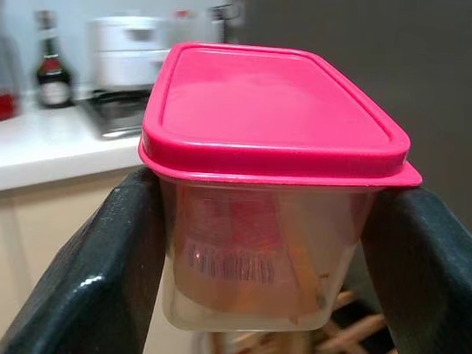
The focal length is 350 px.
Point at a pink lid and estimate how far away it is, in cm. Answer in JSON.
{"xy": [238, 114], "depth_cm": 9.0}
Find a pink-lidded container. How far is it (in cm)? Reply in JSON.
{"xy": [271, 154], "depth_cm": 7.2}
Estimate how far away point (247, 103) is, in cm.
10.0
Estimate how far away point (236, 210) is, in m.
0.08
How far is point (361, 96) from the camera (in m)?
0.11
